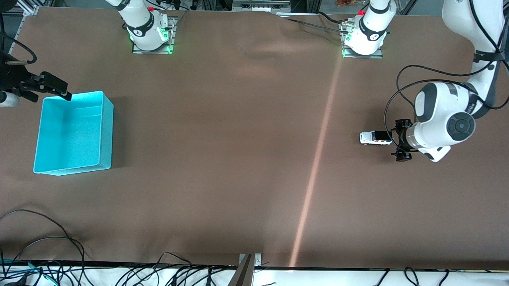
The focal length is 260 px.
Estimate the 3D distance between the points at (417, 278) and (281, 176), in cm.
61.2
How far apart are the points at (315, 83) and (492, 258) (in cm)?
96.1
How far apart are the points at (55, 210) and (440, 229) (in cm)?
149.9
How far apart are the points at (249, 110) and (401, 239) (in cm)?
79.2
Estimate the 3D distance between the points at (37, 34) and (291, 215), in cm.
149.9
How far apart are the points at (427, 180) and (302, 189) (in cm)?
51.0
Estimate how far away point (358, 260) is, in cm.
95.9
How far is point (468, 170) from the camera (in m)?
1.067
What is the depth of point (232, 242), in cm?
97.8
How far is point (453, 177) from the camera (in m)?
1.063
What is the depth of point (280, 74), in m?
1.209
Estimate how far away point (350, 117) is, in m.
1.140
